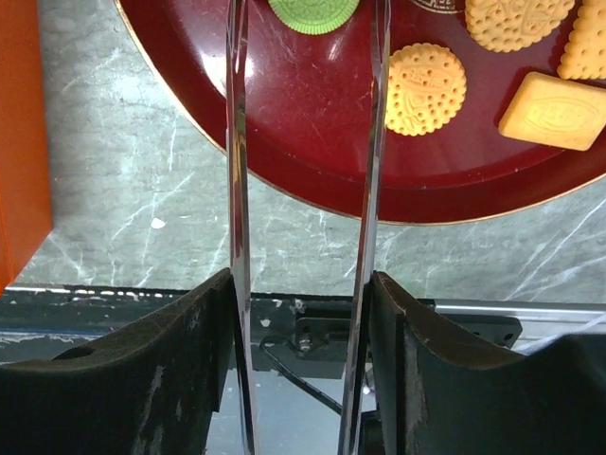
Q: On which side of the yellow square, right or left as the camera sees it, should a brace go so it doesn't tip when the gripper pushes it sideways?
A: Right
Q: To centre the yellow square by extending the frame, which side should I extend, left or right?
A: Right
